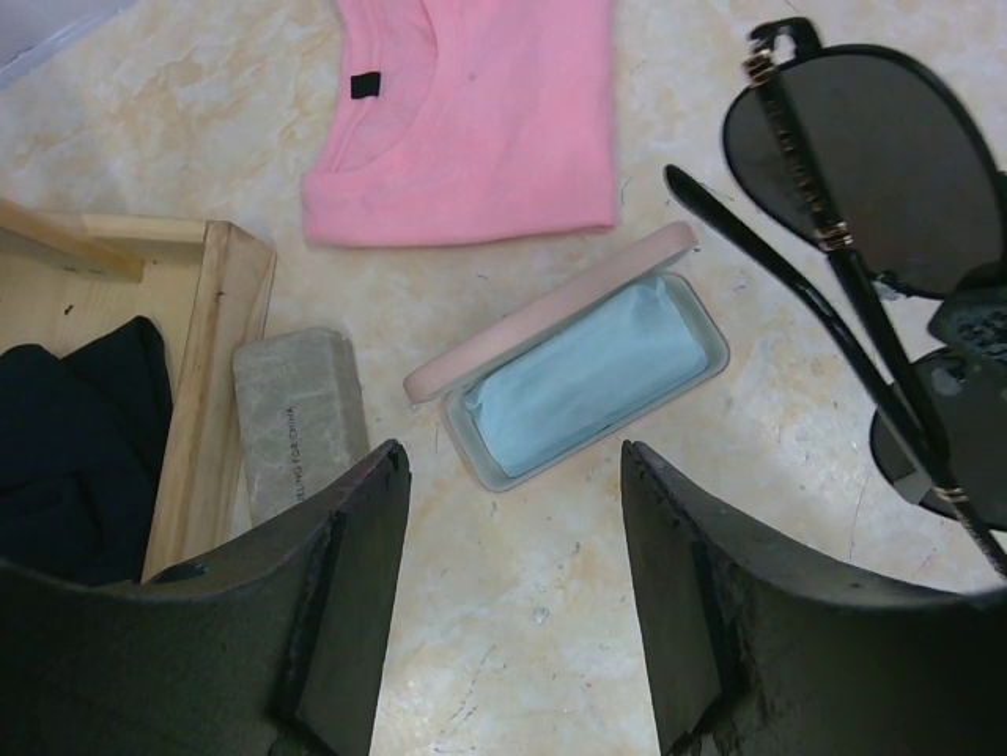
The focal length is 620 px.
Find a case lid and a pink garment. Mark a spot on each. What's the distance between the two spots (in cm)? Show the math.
Case lid: at (526, 326), depth ≈ 29.3 cm
Pink garment: at (480, 142), depth ≈ 37.9 cm
Difference in the image plane ≈ 12.4 cm
Depth difference = 37.9 − 29.3 = 8.6 cm
Total distance = √(difference in the image plane² + depth difference²) = √(12.4² + 8.6²) = 15.1 cm
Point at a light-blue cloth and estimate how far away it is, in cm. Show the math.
Location: (631, 350)
Edges: (482, 439), (681, 319)
Apparent span = √((681 − 482)² + (439 − 319)²) = 232 px
Real span ≈ 13.5 cm
Distance from the camera = focal length × real span ÷ apparent span = 620 × 13.5 ÷ 232 = 36.1 cm
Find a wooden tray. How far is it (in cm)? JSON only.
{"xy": [208, 274], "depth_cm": 36.0}
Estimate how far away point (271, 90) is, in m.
0.438
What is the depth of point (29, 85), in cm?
47.5
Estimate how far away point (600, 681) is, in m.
0.342
